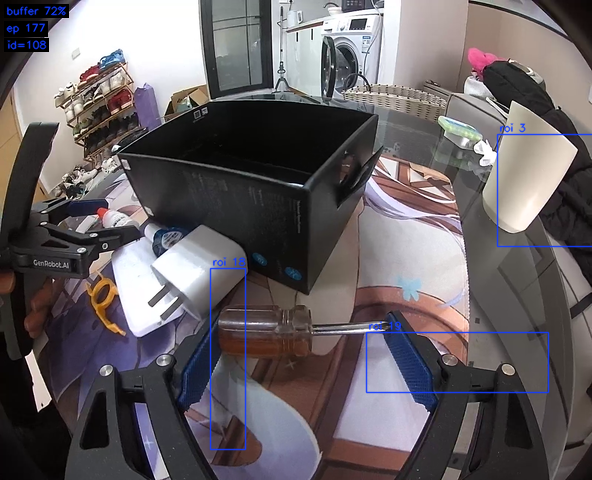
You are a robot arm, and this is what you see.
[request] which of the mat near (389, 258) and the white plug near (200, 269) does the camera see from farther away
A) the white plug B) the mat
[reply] B
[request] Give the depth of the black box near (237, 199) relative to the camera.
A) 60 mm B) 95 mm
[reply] B
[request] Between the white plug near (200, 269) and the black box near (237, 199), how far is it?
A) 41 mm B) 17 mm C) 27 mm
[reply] A
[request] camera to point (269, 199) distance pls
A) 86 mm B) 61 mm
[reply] A
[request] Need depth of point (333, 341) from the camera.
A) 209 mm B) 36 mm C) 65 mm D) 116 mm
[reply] D
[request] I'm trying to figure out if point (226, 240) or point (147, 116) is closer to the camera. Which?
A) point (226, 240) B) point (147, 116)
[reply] A
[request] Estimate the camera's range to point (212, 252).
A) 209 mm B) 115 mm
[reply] B
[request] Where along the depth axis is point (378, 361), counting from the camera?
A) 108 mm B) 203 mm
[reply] A
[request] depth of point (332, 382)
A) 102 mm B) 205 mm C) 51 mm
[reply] A
